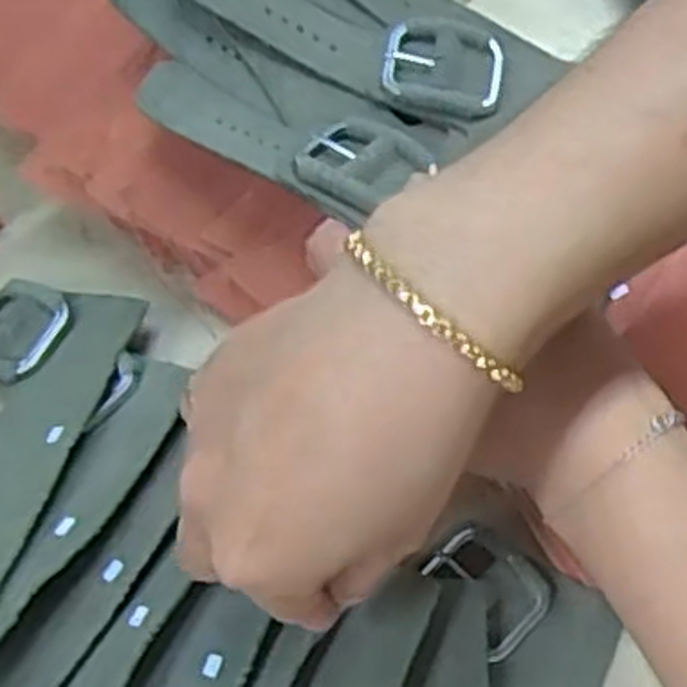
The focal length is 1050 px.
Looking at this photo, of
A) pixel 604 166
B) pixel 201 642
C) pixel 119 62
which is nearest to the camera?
pixel 604 166

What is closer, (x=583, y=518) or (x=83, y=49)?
(x=583, y=518)

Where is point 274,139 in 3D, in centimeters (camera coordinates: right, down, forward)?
(-2.4, -7.3, 39.5)

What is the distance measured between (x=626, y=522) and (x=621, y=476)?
0.013 m

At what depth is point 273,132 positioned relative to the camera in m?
0.399

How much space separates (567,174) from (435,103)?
16.6cm

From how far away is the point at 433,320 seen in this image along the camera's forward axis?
0.238 metres

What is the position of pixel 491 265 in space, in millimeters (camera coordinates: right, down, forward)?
(34, -18, 239)

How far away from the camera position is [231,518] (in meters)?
0.272

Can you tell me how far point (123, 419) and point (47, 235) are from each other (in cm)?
12.0

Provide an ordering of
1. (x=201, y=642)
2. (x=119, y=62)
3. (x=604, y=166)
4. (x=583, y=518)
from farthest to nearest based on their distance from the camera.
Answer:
1. (x=119, y=62)
2. (x=201, y=642)
3. (x=583, y=518)
4. (x=604, y=166)

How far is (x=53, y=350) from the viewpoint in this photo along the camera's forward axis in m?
0.448

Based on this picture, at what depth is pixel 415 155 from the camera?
0.386 m

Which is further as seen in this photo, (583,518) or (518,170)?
(583,518)

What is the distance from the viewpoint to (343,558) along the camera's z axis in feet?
0.877

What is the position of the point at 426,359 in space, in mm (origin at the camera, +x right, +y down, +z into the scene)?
(19, 4, 240)

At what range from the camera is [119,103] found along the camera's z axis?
1.469 feet

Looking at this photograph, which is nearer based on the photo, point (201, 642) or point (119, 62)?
point (201, 642)

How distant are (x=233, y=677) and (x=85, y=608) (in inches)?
2.27

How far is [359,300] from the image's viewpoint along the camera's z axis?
0.249m

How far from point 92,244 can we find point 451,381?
0.285 m

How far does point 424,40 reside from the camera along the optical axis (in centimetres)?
42.0

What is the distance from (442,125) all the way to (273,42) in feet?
0.237
